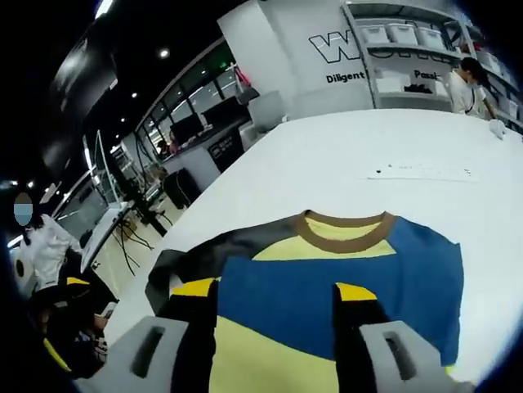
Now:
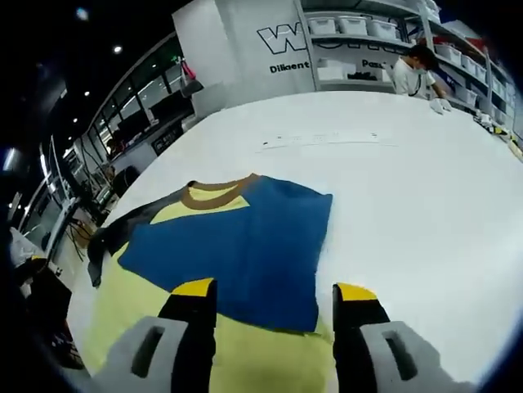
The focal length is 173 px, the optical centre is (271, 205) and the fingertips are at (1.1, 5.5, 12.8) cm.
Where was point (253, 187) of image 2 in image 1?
[395, 230]
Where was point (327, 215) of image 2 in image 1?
[461, 267]
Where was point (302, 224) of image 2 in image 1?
[446, 276]
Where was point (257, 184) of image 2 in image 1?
[398, 227]
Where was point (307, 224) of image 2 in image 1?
[449, 276]
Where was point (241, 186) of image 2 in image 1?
[382, 227]
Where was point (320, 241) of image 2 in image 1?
[460, 294]
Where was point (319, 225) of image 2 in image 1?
[457, 277]
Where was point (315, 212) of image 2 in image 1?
[453, 264]
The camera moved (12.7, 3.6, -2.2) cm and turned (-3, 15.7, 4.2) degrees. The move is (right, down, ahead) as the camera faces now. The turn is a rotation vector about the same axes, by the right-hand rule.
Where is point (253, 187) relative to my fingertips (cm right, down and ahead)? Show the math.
Match in image 1: (395, 230)
Lens distortion: too large to triangulate
Depth ≈ 23.6 cm
Right of the camera = (x − centre x) × depth / focal length = (253 − 271) × 23.6 / 173 = -2.5 cm
Down from the camera = (y − centre y) × depth / focal length = (187 − 205) × 23.6 / 173 = -2.5 cm
Offset = (right, down, depth) − fingertips = (-2.5, -2.5, 23.6) − (1.1, 5.5, 12.8) = (-3.6, -8.0, 10.8) cm
Between the fingers? no
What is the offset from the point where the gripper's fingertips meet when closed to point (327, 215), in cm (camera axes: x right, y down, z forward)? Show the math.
Match in image 1: (461, 267)
Lens distortion: too large to triangulate
Depth ≈ 17.2 cm
Right of the camera ≈ 5.8 cm
Down from the camera ≈ 1.1 cm
Offset = (right, down, depth) − fingertips = (5.8, 1.1, 17.2) − (1.1, 5.5, 12.8) = (4.7, -4.4, 4.4) cm
Between the fingers? no
